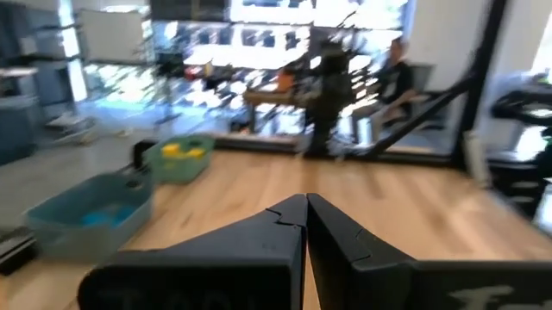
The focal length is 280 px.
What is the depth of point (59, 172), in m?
2.576
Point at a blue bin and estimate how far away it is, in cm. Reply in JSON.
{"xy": [116, 190], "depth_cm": 45.5}
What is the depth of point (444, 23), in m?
3.671
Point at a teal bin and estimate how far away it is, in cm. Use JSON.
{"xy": [175, 170], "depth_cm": 55.5}
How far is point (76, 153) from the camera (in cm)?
303.9
